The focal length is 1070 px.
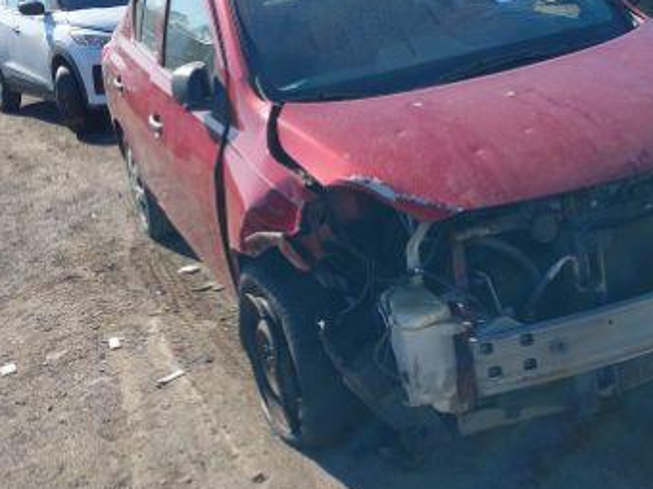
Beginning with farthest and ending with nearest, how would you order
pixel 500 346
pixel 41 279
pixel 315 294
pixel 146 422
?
1. pixel 41 279
2. pixel 146 422
3. pixel 315 294
4. pixel 500 346

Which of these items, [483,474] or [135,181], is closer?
[483,474]

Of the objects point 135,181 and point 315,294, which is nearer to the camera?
point 315,294

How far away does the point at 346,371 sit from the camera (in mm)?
3547

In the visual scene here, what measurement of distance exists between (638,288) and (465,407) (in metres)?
0.67

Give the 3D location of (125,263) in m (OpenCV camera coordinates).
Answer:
(-1.22, 0.11, 6.58)

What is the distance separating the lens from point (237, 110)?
4.10 m

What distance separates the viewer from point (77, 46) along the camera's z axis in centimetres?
994

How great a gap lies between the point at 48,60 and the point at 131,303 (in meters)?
5.46

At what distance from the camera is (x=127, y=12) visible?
6342 millimetres

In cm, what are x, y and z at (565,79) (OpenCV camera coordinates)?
(85, -59, 373)

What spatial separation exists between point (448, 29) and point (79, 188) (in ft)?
16.3

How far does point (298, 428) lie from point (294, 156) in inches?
40.5

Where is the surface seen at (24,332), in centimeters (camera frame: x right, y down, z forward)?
(-160, 46, 576)

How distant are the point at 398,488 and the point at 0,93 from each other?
10476 millimetres

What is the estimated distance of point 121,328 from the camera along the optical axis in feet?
18.3

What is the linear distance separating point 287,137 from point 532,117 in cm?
86

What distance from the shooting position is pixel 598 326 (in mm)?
3101

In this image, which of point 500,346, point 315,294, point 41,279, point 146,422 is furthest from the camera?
point 41,279

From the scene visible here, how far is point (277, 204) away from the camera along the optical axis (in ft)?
11.8

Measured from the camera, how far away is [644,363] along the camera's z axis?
3285 millimetres

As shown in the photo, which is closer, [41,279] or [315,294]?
[315,294]

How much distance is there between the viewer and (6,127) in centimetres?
1203
